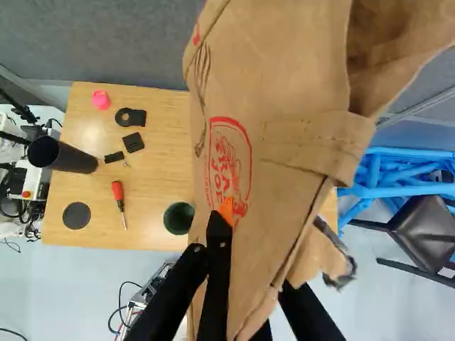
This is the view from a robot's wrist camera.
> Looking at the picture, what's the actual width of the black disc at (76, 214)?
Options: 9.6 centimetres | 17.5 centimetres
9.6 centimetres
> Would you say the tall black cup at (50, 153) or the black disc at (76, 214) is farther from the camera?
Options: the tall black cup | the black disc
the black disc
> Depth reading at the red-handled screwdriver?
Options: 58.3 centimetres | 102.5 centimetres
58.3 centimetres
